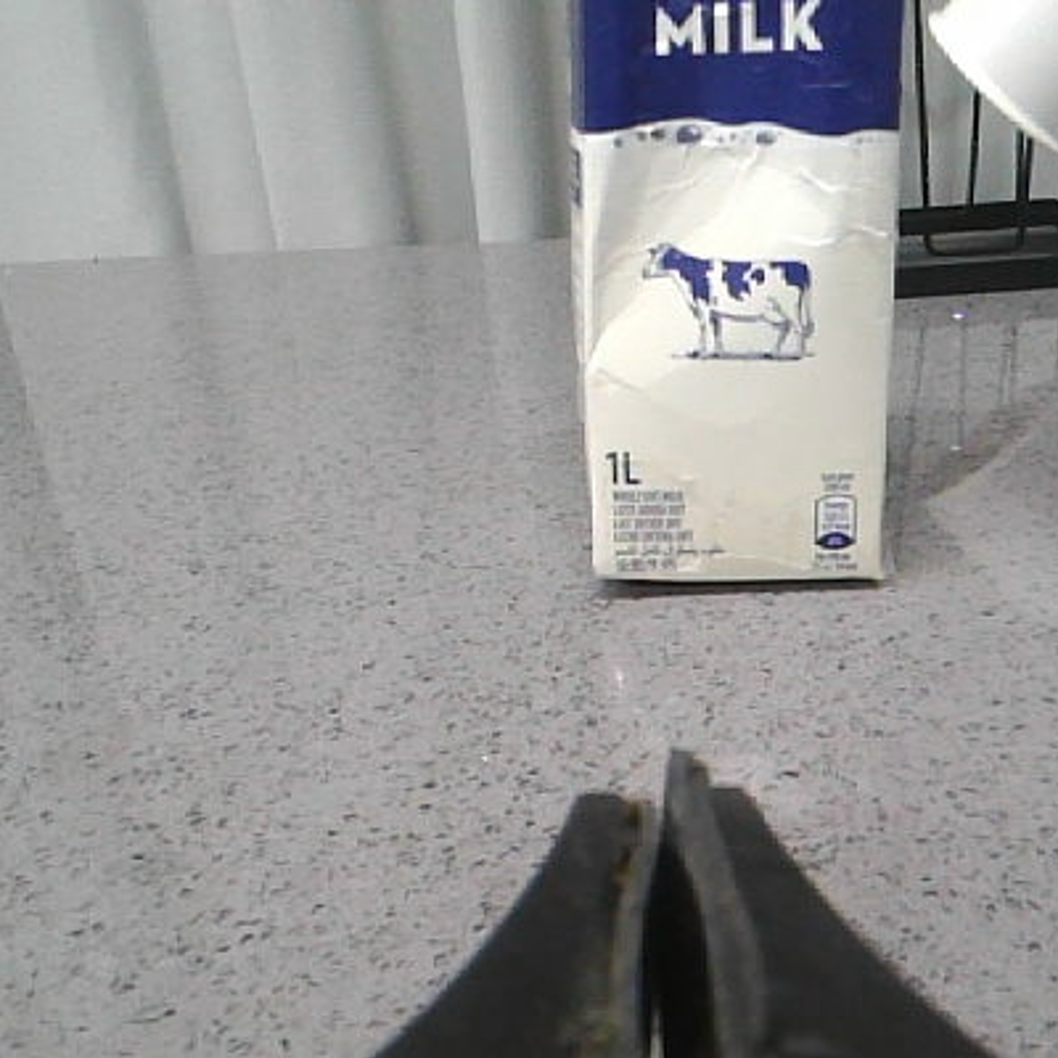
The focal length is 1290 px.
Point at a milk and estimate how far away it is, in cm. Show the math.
Position in the image: (736, 125)
Endpoints: (574, 288), (889, 292)
Size in the image = sqrt((889 - 574)**2 + (292 - 288)**2) = 315 px
Physical size ~ 7.2 cm
Depth = focal length * physical size / size in the image = 1290 * 7.2 / 315 = 29.5 cm
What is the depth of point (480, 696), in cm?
29.4
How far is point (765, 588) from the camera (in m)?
0.333
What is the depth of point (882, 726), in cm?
27.4
